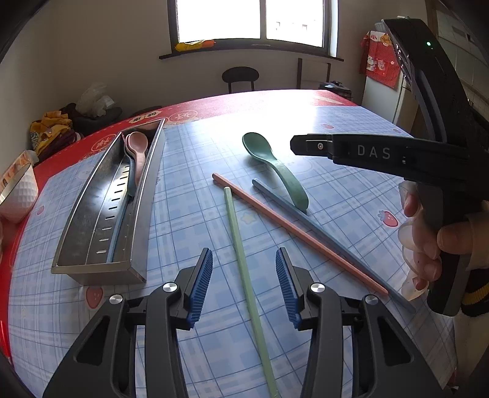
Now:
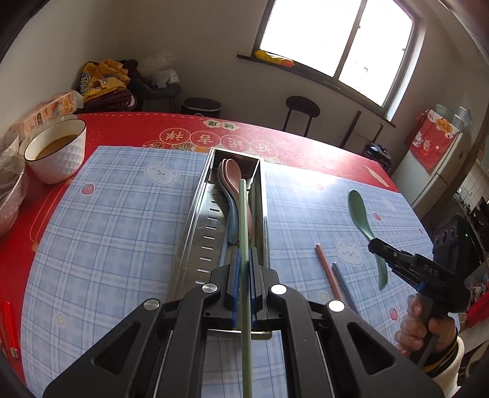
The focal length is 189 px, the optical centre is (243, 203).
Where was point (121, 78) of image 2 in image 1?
[63, 123]
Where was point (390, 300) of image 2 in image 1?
[374, 202]
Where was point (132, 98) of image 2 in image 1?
[77, 134]
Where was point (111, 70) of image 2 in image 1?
[53, 120]
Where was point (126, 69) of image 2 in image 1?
[66, 113]
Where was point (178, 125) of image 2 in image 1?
[107, 134]
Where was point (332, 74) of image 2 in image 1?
[257, 36]
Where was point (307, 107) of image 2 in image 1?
[244, 74]
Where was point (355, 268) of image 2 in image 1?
[298, 176]
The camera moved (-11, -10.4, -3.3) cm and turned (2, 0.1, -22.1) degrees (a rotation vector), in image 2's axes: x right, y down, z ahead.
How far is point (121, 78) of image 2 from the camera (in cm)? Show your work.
In image 1: (63, 123)
Lens distortion: too large to triangulate
Estimated depth ≈ 56.7 cm
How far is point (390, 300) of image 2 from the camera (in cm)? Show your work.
In image 1: (374, 202)
Lens distortion: too large to triangulate
Estimated depth ≈ 22.2 cm
